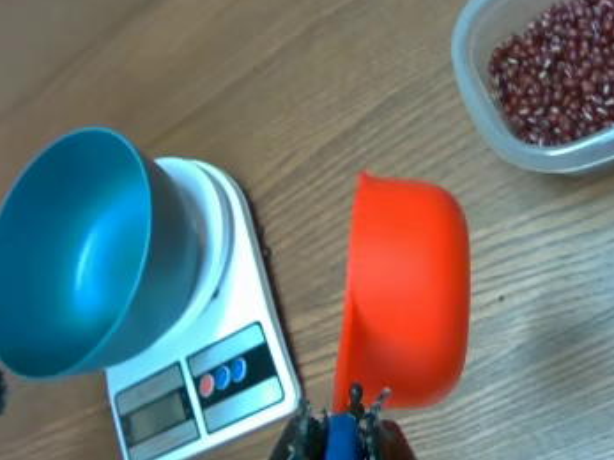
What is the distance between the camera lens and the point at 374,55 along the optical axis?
42.0 centimetres

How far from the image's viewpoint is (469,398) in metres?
0.317

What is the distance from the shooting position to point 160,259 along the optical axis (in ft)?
1.165

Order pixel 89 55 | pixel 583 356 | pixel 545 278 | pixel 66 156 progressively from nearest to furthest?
pixel 583 356 → pixel 545 278 → pixel 66 156 → pixel 89 55

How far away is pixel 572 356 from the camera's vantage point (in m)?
0.293

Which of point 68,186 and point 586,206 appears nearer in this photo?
point 586,206

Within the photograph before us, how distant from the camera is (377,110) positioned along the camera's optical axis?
0.406 m

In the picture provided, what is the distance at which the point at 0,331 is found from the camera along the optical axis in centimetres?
40.7

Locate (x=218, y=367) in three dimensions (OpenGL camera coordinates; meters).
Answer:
(-0.059, -0.093, -0.396)

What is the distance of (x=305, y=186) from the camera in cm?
42.3

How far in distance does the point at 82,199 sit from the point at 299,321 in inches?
7.68

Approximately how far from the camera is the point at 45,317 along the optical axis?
0.433 m

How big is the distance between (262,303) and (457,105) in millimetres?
184

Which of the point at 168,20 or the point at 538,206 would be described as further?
the point at 168,20

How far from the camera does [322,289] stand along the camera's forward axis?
0.391m

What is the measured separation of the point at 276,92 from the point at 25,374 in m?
0.266

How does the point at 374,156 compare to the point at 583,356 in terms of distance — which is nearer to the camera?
the point at 583,356

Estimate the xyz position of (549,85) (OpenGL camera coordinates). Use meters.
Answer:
(0.129, 0.077, -0.294)

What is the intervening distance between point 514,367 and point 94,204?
32.8 cm

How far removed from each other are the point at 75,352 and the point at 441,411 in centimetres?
25.6

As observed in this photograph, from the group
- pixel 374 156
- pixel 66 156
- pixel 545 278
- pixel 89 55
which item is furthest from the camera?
pixel 89 55

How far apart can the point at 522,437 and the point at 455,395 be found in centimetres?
4.3

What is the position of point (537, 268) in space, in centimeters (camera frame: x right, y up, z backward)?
(13.1, -2.2, -31.6)
